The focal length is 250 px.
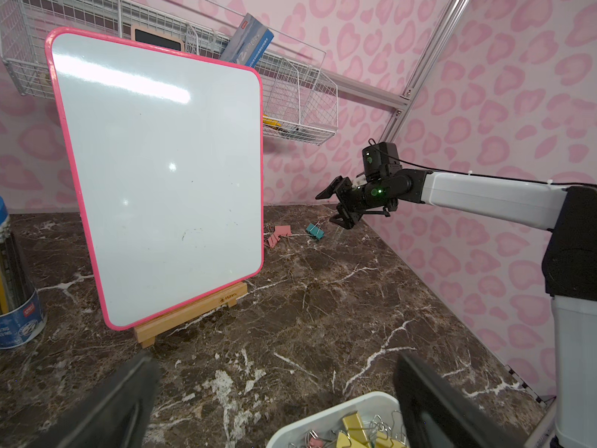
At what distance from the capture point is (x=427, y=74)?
0.782 m

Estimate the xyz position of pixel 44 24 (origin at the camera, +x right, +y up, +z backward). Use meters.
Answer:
(-0.401, 0.295, -0.357)

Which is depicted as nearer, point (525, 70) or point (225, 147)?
point (225, 147)

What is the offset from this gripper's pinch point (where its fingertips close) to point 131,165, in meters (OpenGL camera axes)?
(-0.205, 0.120, -0.206)

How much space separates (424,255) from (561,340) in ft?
1.819

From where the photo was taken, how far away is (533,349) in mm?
668

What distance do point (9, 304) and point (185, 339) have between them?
9.02 inches

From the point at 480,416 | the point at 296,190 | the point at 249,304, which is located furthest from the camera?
the point at 296,190

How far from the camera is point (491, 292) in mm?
726

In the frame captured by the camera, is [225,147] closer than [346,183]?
Yes

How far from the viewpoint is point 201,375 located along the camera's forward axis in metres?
0.378

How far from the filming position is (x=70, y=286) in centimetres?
39.8

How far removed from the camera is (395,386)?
0.103m

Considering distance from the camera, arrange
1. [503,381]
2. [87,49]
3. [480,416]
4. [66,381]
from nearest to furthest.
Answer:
[480,416] < [87,49] < [66,381] < [503,381]

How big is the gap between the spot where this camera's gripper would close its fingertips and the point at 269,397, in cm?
36.4

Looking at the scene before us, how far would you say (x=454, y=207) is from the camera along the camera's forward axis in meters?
0.443

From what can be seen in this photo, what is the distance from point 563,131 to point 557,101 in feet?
0.203

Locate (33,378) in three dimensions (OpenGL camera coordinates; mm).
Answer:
(-351, -191, -299)

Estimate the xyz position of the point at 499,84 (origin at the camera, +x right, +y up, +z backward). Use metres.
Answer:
(0.491, 0.321, -0.665)

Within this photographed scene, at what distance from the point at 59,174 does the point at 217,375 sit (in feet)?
1.663

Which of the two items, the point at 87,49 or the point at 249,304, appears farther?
the point at 249,304

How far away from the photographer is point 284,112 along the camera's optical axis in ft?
2.128

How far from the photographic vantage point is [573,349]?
0.317 m

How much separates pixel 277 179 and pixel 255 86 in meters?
0.406

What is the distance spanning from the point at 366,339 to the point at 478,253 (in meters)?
0.435

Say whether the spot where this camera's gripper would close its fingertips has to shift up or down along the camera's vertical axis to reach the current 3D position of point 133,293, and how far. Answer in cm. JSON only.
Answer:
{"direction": "down", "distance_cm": 4.2}

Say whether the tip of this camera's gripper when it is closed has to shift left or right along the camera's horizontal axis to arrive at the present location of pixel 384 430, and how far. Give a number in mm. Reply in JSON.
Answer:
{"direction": "right", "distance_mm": 137}
